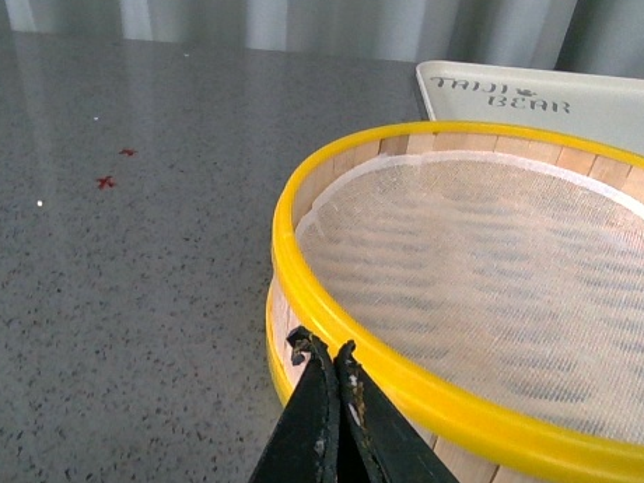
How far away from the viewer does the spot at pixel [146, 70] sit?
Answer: 22.6 inches
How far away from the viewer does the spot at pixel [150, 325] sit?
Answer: 10.0 inches
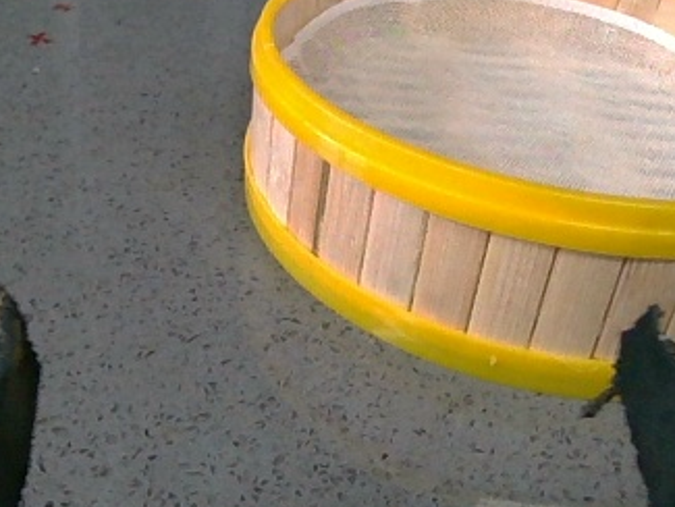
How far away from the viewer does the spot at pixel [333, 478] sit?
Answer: 8.7 inches
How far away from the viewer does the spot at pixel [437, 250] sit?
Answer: 9.4 inches
